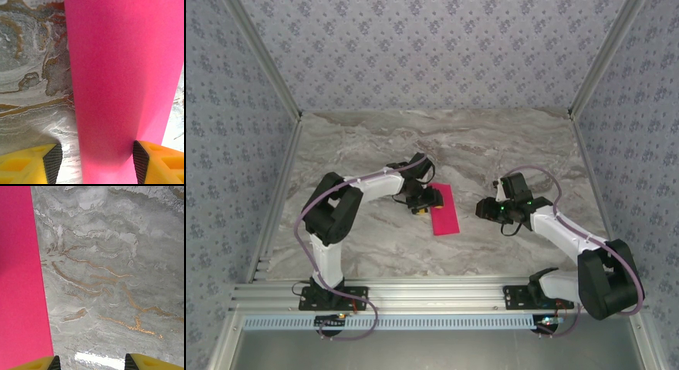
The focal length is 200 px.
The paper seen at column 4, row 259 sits 5.9 in from the gripper's fingertips.
